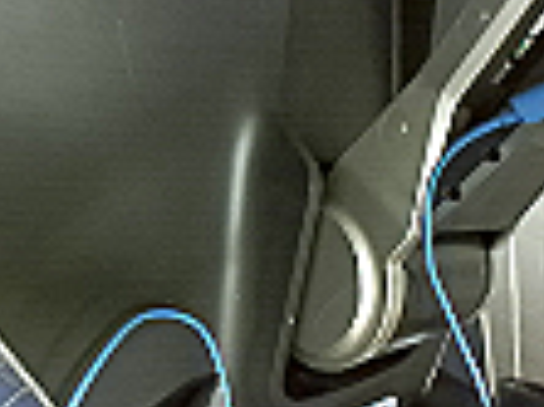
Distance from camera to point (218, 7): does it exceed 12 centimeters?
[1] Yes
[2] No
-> 1
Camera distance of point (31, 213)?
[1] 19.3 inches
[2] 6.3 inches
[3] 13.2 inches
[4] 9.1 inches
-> 4
